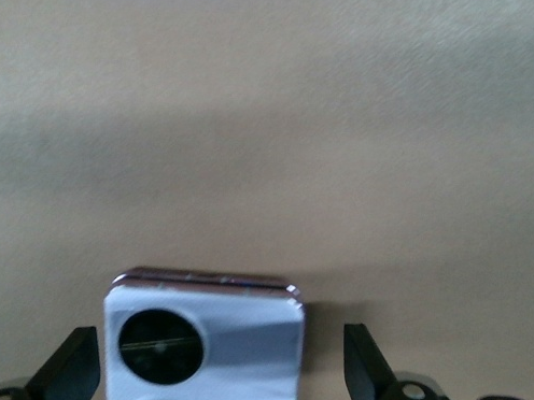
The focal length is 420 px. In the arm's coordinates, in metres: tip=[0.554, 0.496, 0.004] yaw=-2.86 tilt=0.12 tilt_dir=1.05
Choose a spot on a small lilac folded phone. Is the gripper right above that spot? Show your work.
Small lilac folded phone: pixel (205, 352)
Going straight down, the gripper lands at: (221, 332)
Offset right in the image: about -0.005 m
Offset up in the image: about -0.003 m
Image right, in the arm's axes = (cos(yaw), sin(yaw)) = (cos(-2.86), sin(-2.86)) = (-0.961, -0.278)
Image up, in the arm's axes = (-sin(yaw), cos(yaw)) = (0.278, -0.961)
Move = offset right * image right + offset up * image up = -0.005 * (-0.961, -0.278) + (-0.003) * (0.278, -0.961) = (0.004, 0.004) m
Target = tip + move = (0.554, 0.496) + (0.004, 0.004) = (0.558, 0.500) m
Length of the move = sqrt(0.004^2 + 0.004^2) = 0.006 m
Lined up (within 0.02 m)? 0.006 < 0.02, so yes
